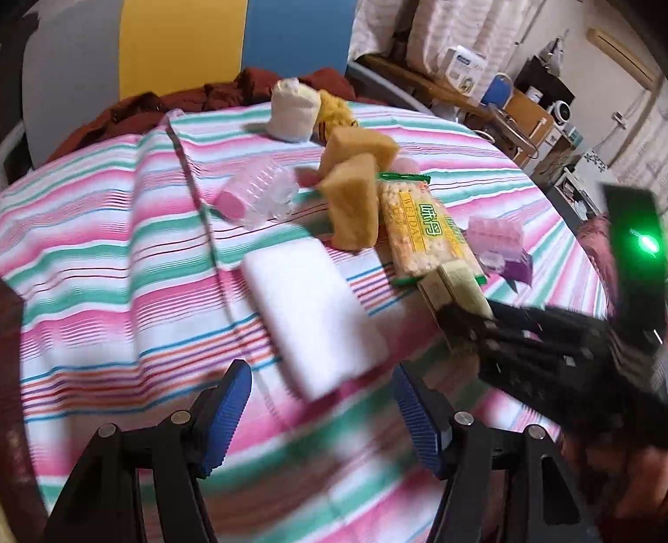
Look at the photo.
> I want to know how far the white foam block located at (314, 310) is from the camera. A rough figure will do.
Maybe 6 inches.
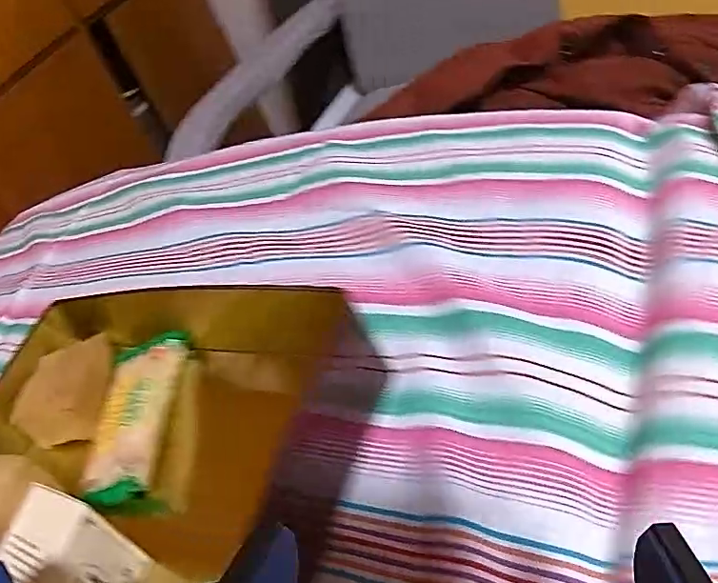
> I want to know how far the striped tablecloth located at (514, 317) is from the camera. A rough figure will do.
Maybe 10 inches.
